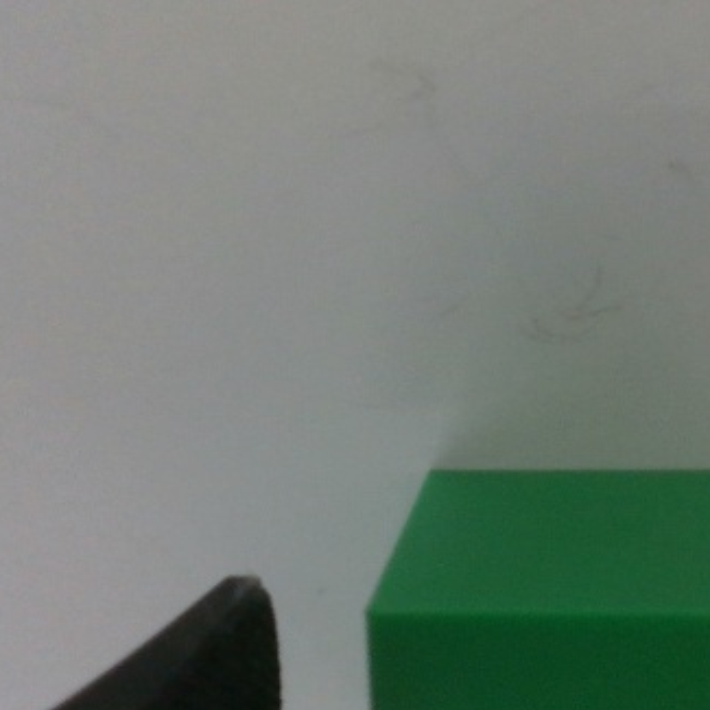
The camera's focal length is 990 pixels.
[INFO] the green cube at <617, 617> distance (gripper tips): 2.0 cm
